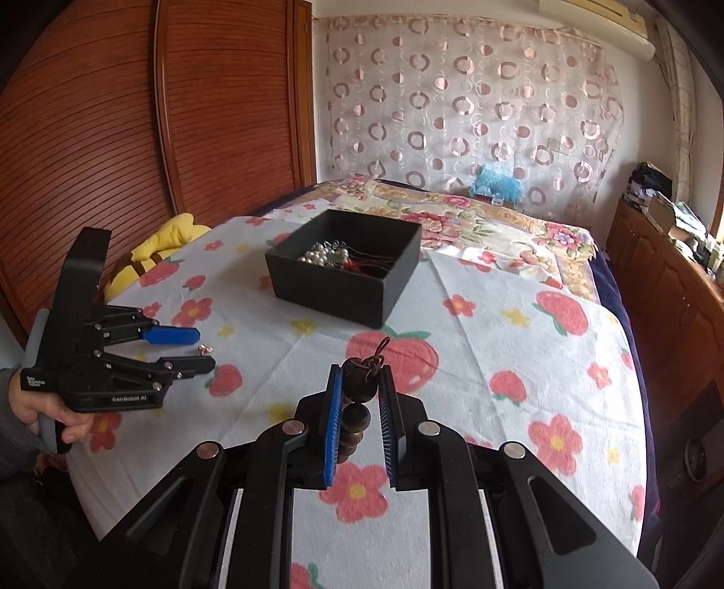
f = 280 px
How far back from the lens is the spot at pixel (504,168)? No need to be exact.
165 centimeters.
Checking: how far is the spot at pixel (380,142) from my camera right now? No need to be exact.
The camera is 192 centimeters from the spot at pixel (380,142).
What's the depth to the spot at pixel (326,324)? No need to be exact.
Roughly 27 centimeters from the viewpoint.
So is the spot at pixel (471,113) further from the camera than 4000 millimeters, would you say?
No.
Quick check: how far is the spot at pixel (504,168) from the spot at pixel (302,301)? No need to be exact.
About 202 centimeters.
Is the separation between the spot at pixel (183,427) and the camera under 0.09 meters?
No.
